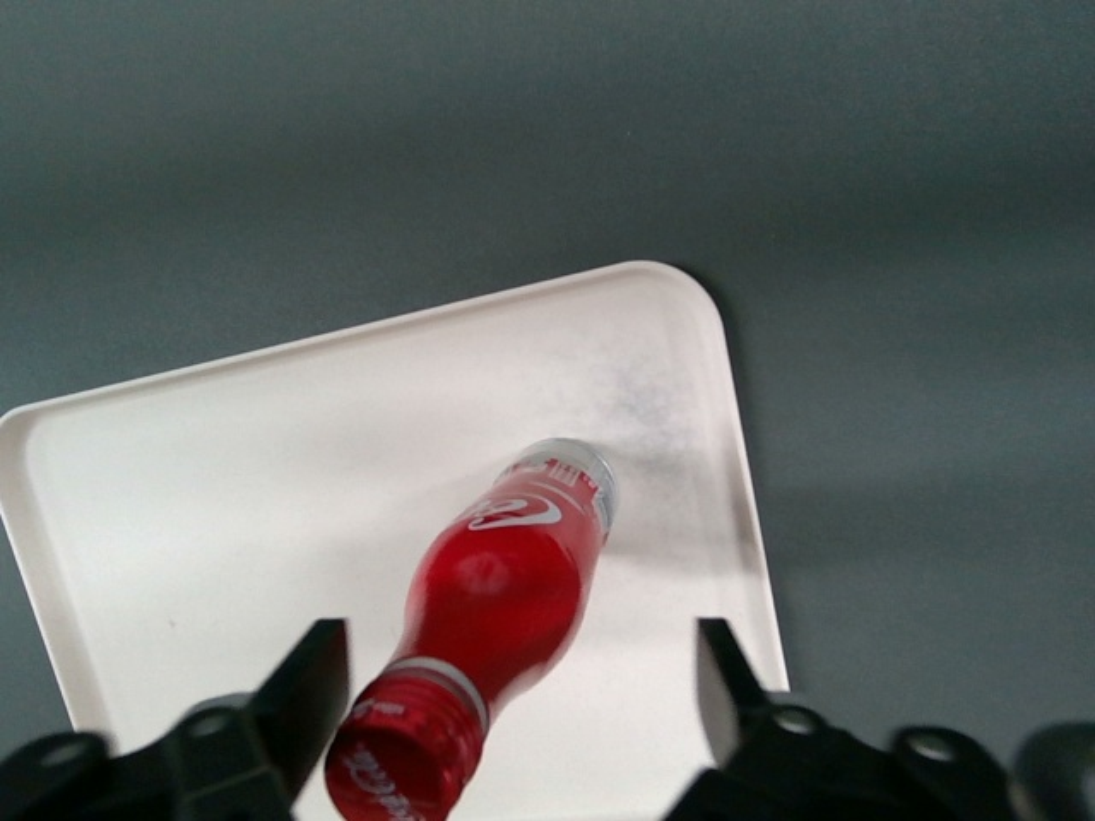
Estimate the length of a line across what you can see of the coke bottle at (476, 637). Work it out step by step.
Real size ~ 4.0 cm
Edges: (407, 602), (546, 672)
Apparent size = sqrt((546 - 407)**2 + (672 - 602)**2) = 156 px
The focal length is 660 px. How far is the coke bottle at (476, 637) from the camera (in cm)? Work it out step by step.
Depth = focal length * real size / apparent size = 660 * 4.0 / 156 = 16.9 cm
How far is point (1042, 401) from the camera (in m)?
0.264
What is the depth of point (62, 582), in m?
0.352
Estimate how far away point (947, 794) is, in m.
0.082
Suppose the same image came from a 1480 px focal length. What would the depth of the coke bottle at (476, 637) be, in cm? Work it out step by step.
Depth = focal length * real size / apparent size = 1480 * 4.0 / 156 = 37.9 cm
